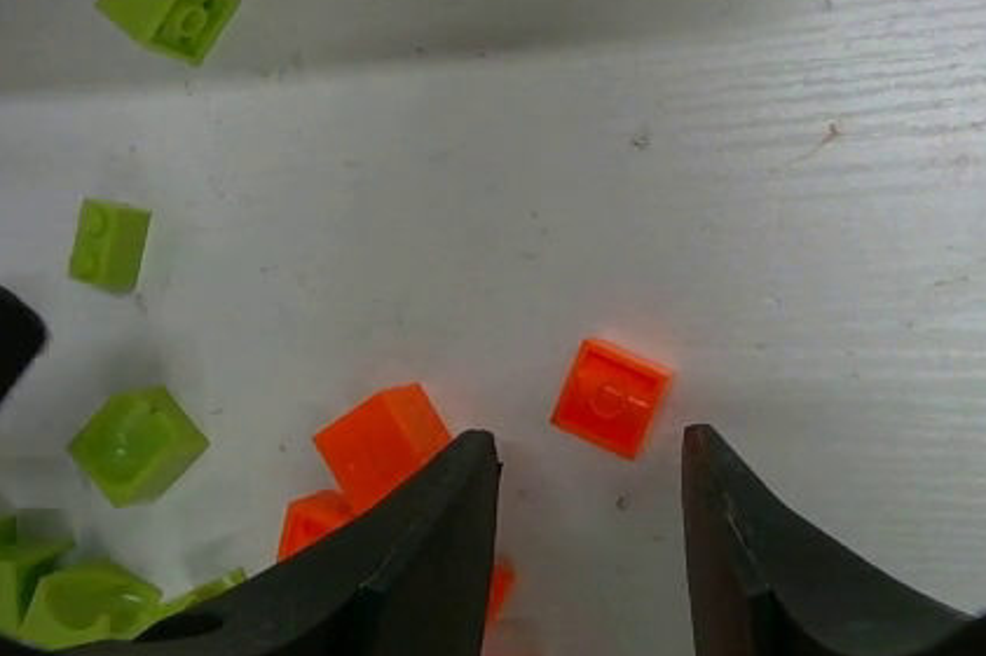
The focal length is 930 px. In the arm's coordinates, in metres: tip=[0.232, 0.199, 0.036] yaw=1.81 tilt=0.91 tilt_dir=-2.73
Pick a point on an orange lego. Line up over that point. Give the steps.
Orange lego: at (612, 392)
Going straight down, the gripper lands at: (598, 442)
Offset right in the image ~ 0.002 m
Offset up in the image ~ 0.008 m
Image right, in the arm's axes = (cos(yaw), sin(yaw)) = (cos(1.81), sin(1.81)) = (-0.237, 0.972)
Image up, in the arm's axes = (-sin(yaw), cos(yaw)) = (-0.972, -0.237)
Move = offset right * image right + offset up * image up = 0.002 * (-0.237, 0.972) + 0.008 * (-0.972, -0.237) = (-0.008, 0.000) m
Target = tip + move = (0.232, 0.199) + (-0.008, 0.000) = (0.224, 0.199) m
Distance to move = sqrt((-0.008)**2 + 0.000**2) = 0.008 m
Lined up before moving (within 0.02 m)? 0.008 < 0.02, so yes
